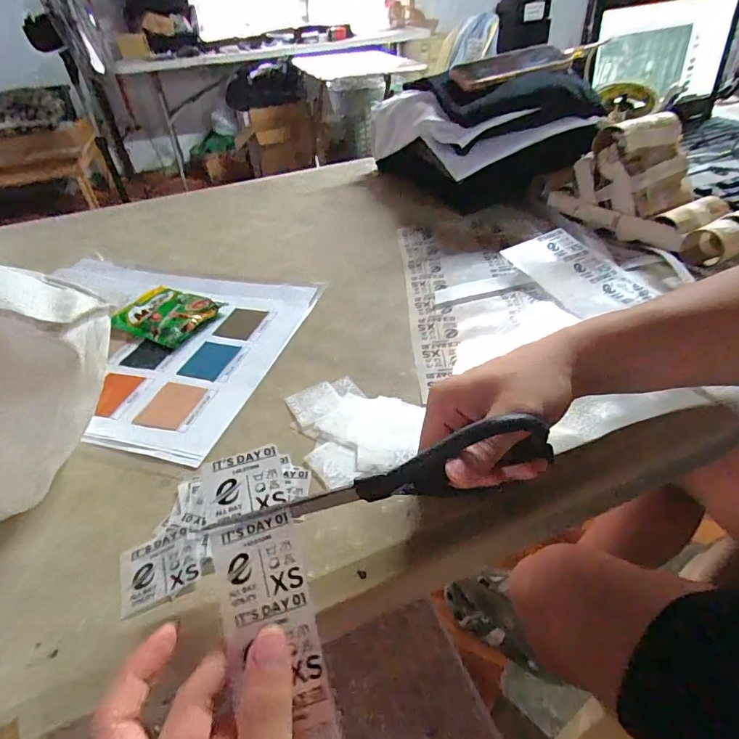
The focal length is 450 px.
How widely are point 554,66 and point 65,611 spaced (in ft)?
2.487

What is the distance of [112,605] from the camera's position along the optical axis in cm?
24.9

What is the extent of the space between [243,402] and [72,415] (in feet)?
0.403

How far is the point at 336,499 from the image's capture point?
0.244m

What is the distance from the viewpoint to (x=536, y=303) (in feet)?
1.482

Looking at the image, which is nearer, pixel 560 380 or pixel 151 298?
pixel 560 380

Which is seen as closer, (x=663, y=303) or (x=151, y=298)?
(x=663, y=303)

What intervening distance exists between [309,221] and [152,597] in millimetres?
538

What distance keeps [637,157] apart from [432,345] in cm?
34.4

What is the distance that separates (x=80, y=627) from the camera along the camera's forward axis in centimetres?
24.1

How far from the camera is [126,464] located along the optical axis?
331mm

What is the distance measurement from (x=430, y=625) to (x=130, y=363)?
1.147 ft

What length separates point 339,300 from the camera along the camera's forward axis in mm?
492

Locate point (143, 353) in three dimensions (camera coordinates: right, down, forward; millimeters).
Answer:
(-220, -16, 436)

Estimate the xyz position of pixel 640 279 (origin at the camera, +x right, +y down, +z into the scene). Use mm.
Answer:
(286, -94, 472)

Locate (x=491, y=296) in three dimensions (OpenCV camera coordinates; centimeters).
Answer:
(12.7, -7.6, 47.0)

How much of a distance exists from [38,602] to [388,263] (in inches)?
17.70

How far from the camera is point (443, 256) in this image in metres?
0.542

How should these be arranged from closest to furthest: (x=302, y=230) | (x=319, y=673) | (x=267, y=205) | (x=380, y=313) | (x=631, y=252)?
(x=319, y=673)
(x=380, y=313)
(x=631, y=252)
(x=302, y=230)
(x=267, y=205)

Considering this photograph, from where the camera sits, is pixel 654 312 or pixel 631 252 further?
pixel 631 252

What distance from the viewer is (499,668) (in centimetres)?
86.5

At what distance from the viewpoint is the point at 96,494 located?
0.312 meters

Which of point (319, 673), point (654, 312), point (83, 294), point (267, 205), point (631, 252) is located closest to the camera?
point (319, 673)
